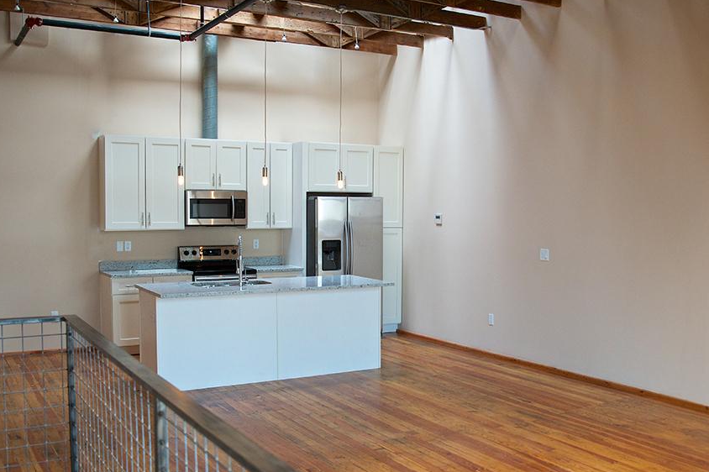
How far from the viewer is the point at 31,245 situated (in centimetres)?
807

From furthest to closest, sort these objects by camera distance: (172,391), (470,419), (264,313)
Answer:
(264,313) → (470,419) → (172,391)

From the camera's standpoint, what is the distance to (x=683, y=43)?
5793mm

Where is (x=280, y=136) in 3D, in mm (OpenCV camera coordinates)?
(-877, -1192, 9272)

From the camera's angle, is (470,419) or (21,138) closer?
(470,419)

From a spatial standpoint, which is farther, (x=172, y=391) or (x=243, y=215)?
(x=243, y=215)

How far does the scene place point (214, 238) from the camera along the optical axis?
29.1ft

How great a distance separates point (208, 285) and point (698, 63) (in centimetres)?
437

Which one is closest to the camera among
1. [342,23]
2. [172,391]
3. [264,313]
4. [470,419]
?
[172,391]

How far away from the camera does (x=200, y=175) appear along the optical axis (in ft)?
27.7

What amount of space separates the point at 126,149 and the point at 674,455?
239 inches

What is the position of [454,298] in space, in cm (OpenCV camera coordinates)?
(112, 70, 843)

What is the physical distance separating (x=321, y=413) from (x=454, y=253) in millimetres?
3382

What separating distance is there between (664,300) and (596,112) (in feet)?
5.76

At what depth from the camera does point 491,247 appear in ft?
25.7

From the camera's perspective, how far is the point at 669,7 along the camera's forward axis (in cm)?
590

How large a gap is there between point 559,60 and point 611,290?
2.19 m

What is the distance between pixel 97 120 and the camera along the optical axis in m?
8.33

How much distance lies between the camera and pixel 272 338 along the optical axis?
6640mm

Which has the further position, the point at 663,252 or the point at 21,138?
the point at 21,138

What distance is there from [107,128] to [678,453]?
256 inches

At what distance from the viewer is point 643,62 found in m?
6.14

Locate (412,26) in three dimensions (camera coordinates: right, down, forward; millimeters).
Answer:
(622, -2207, 8103)
